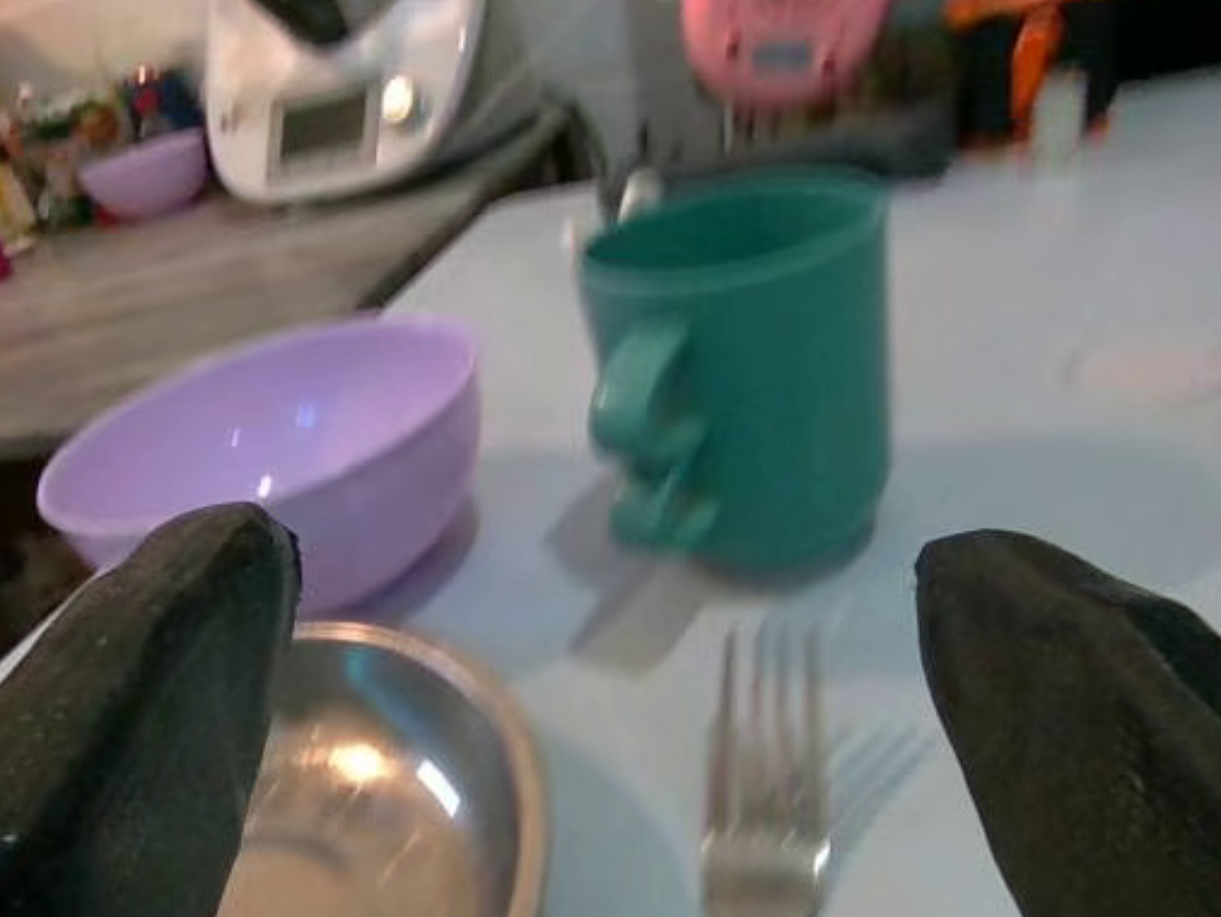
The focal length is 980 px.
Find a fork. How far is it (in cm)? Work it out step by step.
Location: (756, 855)
Edge pixels: (700, 855), (831, 855)
Apparent size = 831 - 700 = 131 px
True size ≈ 2.5 cm
Depth = focal length * true size / apparent size = 980 * 2.5 / 131 = 18.7 cm
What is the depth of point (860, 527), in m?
0.259
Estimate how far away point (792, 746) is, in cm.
21.9
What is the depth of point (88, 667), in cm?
6.7
